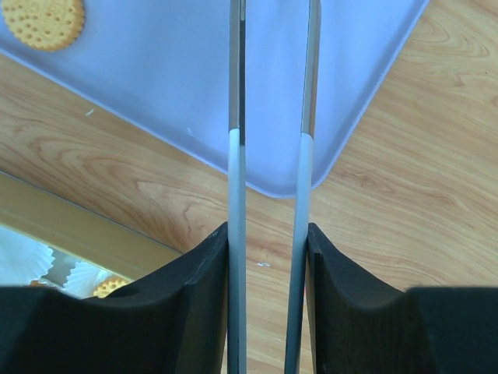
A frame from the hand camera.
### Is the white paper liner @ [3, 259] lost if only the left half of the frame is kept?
no

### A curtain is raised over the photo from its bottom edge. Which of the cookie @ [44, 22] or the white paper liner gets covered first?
the white paper liner

